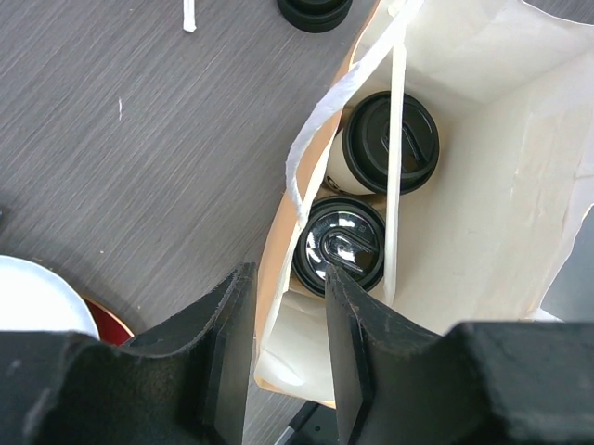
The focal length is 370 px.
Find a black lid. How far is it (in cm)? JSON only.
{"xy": [312, 16], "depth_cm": 40.2}
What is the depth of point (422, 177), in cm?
30.0
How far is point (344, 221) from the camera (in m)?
0.302
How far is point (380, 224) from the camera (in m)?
0.305
